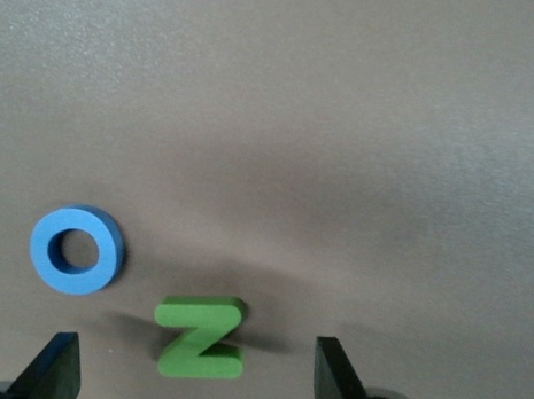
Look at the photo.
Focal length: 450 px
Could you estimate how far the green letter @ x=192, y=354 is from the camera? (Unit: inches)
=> approximately 6.4 inches
